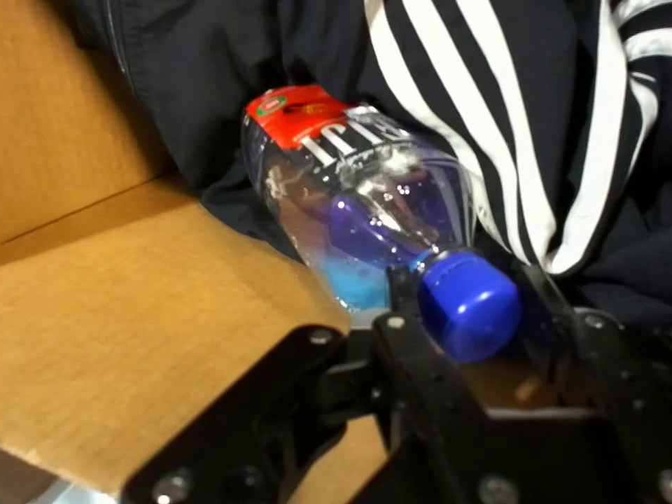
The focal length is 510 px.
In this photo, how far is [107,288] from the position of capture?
0.792 ft

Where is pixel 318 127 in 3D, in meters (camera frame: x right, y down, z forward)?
(-0.006, -0.048, 0.198)

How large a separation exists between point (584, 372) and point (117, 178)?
29.8 centimetres

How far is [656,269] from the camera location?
0.544ft

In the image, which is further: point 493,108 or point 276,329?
point 276,329

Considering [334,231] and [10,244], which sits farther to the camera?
[10,244]

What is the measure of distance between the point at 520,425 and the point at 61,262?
0.770 ft

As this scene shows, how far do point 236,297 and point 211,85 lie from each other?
0.346 feet

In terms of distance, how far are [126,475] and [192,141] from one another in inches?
7.15

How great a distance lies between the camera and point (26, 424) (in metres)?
0.171

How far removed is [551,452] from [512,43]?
0.458 feet

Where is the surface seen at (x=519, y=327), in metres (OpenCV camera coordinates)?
(0.061, 0.025, 0.166)

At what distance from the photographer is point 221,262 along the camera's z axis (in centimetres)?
26.5

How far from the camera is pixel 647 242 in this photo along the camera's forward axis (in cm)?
16.5

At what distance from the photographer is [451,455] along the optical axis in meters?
0.075

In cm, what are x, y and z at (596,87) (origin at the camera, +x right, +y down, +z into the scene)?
(9.0, -5.7, 17.1)

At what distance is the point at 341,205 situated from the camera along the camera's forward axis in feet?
0.578

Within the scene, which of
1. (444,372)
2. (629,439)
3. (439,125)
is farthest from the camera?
(439,125)

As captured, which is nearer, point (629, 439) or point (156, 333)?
point (629, 439)

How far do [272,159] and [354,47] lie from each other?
56mm

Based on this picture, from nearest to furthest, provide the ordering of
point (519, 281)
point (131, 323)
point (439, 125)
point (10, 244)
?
point (519, 281) → point (439, 125) → point (131, 323) → point (10, 244)

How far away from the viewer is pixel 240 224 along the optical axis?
291 mm

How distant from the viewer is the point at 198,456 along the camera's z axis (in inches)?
3.40
